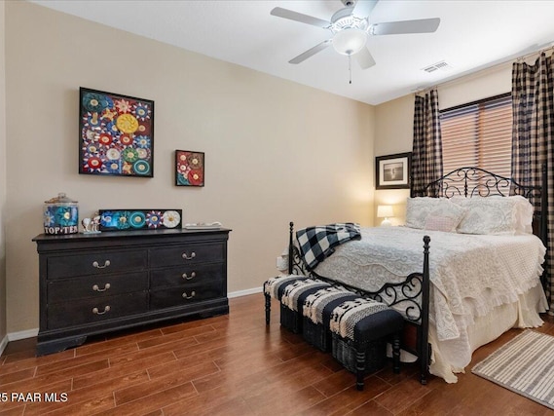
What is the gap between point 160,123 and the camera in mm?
3267

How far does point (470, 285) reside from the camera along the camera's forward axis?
2.13 metres

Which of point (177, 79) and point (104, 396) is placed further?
point (177, 79)

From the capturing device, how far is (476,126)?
157 inches

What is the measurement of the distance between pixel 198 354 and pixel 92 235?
134 cm

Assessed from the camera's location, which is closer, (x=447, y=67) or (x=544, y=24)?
(x=544, y=24)

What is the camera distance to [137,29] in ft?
9.97

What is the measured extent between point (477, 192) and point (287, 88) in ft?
9.89

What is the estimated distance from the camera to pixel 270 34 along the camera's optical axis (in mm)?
3045

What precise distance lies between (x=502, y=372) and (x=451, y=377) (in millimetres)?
429

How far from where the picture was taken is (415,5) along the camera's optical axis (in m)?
2.56

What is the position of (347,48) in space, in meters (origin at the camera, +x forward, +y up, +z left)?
(2.44, 1.34, -0.59)

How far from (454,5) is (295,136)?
2323 mm

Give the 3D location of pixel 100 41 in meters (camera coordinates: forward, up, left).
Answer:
(2.95, 1.66, 1.75)

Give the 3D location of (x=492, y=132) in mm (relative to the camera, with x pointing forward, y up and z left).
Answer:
(3832, 1009, -2860)

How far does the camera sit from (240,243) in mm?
3842

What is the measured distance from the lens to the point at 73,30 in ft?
9.26

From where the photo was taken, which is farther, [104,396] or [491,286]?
[491,286]

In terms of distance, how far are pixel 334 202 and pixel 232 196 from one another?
1840mm

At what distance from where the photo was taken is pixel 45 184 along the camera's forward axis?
2715 mm

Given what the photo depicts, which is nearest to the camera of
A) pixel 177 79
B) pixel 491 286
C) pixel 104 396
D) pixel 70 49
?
pixel 104 396

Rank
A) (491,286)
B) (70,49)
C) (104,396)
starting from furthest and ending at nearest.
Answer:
(70,49) → (491,286) → (104,396)

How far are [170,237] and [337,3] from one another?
8.59 ft
